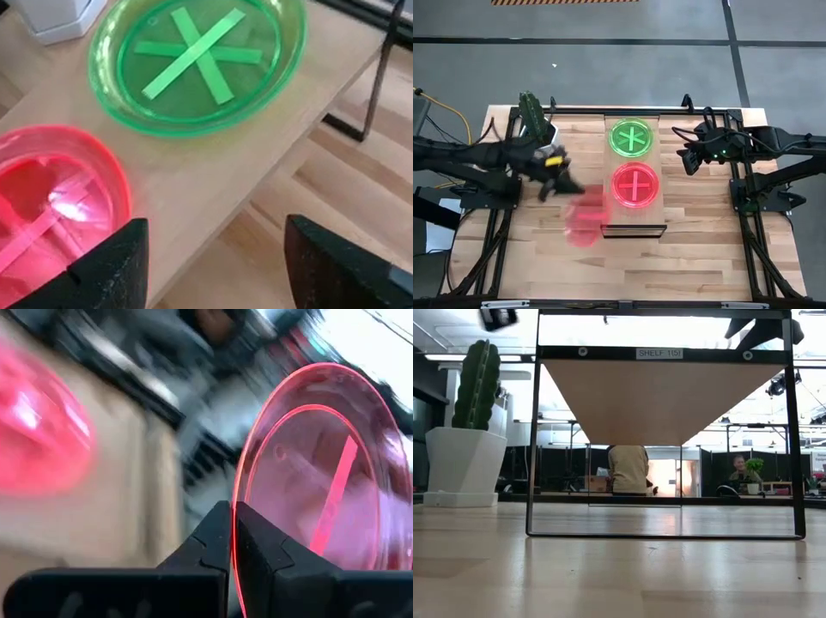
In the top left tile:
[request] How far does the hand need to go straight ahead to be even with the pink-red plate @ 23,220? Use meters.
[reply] About 0.151m
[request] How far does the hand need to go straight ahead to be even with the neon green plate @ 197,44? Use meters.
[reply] About 0.220m
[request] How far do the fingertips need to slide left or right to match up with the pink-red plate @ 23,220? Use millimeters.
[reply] Left: 118mm
